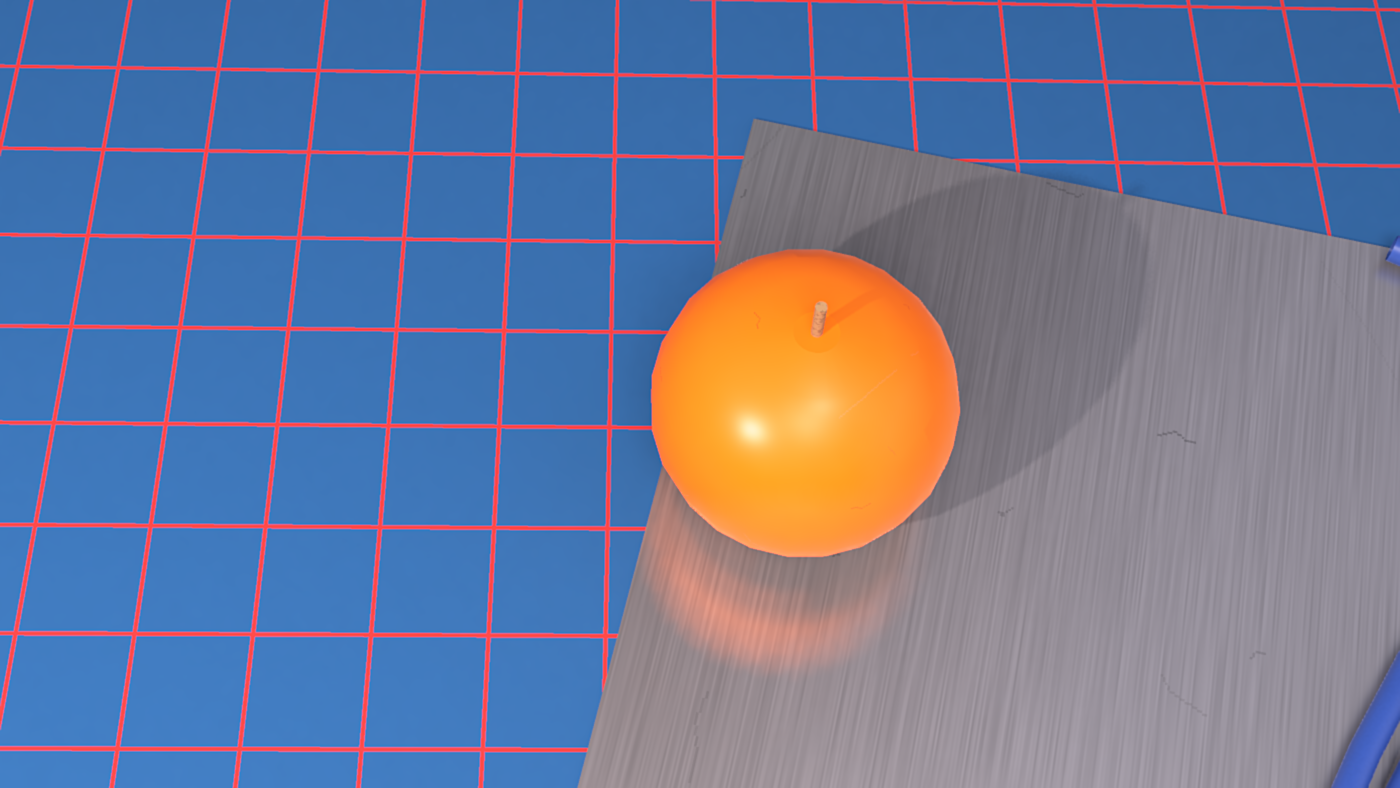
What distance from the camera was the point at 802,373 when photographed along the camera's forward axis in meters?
0.359

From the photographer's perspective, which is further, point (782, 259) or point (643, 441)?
point (643, 441)

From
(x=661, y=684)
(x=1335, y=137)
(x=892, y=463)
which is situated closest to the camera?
(x=892, y=463)

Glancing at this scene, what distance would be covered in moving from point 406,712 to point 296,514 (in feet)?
0.180

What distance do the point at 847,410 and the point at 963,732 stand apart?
8.2 centimetres

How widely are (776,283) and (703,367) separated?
2.4cm

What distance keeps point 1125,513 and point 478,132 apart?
7.43 inches

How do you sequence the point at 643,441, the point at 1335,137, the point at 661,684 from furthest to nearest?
the point at 1335,137, the point at 643,441, the point at 661,684

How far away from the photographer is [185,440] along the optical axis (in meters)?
0.417

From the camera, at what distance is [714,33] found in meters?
0.478

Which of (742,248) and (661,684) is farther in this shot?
(742,248)

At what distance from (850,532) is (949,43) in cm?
16.6

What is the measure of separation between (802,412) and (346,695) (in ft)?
0.394

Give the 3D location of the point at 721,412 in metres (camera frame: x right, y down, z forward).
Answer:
(0.004, 0.004, 0.363)

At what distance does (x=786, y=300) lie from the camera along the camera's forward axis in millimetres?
367

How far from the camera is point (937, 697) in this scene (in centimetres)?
39.2

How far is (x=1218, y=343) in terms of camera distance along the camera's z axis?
0.437 metres

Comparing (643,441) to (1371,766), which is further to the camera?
(643,441)

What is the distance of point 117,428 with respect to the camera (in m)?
0.418

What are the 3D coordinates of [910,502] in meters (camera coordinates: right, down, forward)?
(0.044, 0.023, 0.375)

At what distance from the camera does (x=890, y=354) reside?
364mm

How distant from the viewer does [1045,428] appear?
42.4cm

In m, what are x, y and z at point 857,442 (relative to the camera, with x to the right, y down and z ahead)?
(0.032, 0.010, 0.360)
